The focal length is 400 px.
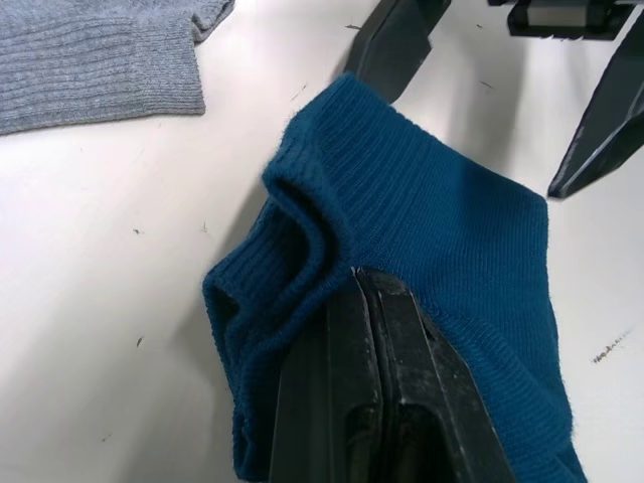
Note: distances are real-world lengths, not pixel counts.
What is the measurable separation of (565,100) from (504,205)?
0.10 m

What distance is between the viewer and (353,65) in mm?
138

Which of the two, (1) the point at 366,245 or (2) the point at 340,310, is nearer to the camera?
(2) the point at 340,310

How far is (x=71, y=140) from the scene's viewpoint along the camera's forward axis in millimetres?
118

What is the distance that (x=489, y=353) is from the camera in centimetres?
9.2

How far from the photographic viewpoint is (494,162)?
0.526ft

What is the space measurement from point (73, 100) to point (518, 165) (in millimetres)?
163

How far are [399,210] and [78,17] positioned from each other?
0.12 m

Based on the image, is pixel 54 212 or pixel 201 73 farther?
pixel 201 73

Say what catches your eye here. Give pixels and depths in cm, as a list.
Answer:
- blue fabric [443, 230]: 11.5 cm

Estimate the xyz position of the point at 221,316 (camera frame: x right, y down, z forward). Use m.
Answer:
(-0.020, 0.015, 0.080)

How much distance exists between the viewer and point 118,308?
3.93 inches

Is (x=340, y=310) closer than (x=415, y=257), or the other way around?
(x=340, y=310)

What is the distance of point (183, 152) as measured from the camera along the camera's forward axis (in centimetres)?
12.5

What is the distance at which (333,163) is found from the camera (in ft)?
0.34

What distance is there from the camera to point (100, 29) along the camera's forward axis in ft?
0.42

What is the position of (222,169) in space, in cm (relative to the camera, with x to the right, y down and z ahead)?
(-3.1, -2.3, 12.5)
